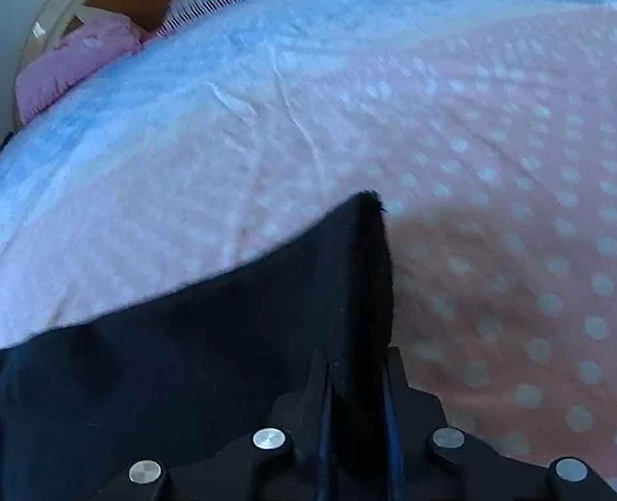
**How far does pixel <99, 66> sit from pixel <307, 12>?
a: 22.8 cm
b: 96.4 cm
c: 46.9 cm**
b

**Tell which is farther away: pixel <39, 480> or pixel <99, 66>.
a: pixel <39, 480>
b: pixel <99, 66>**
b

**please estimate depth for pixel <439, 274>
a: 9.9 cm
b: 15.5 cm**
b

